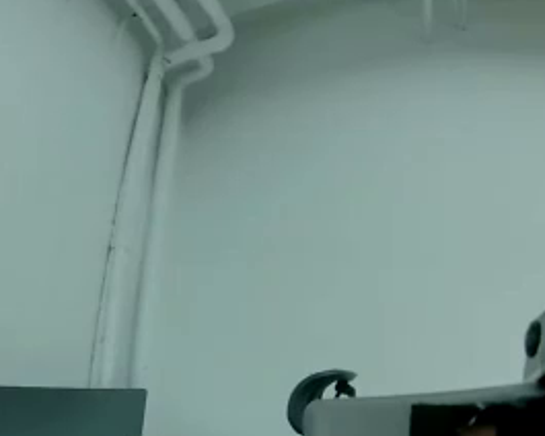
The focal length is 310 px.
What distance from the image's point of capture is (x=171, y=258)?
1483 mm

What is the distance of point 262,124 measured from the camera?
69.72 inches

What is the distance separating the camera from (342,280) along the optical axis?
1278 millimetres

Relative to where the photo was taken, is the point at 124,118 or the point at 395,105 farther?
the point at 395,105

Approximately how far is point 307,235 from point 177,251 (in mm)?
619

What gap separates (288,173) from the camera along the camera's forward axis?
5.174 feet

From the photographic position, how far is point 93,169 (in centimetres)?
114.2

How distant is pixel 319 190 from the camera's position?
1.495 m

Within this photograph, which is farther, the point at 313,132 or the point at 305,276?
the point at 313,132

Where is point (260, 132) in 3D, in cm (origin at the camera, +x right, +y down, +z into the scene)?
(-5.6, -45.1, 174.9)

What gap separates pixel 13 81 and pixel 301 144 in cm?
124.1

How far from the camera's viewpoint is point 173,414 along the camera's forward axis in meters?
1.102

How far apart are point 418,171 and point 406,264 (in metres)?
0.430

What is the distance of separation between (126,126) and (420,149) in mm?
1312

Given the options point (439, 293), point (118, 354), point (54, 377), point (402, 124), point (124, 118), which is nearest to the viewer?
point (54, 377)

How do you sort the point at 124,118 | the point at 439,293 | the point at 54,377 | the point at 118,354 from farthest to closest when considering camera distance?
the point at 124,118, the point at 439,293, the point at 118,354, the point at 54,377

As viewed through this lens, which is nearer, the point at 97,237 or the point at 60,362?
the point at 60,362

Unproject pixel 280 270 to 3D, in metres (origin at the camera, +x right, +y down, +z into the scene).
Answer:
(0.039, 0.219, 1.352)

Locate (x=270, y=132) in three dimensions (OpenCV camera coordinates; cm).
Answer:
(-0.3, -44.4, 173.2)

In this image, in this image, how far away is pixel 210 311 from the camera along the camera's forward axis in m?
1.314

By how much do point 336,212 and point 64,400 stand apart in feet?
4.173

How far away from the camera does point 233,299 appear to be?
52.25 inches

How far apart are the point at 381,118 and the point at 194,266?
114.6 centimetres
